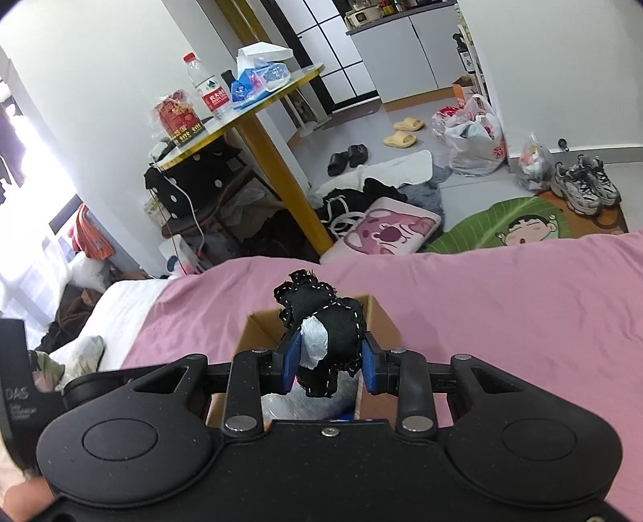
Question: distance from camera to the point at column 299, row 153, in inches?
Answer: 91.2 in

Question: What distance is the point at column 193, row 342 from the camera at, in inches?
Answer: 19.3 in

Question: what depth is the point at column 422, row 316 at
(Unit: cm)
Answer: 32.6 cm

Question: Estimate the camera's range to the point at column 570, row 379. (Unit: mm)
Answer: 193 mm

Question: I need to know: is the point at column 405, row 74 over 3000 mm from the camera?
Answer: No

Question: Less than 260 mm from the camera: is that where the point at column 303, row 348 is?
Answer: Yes

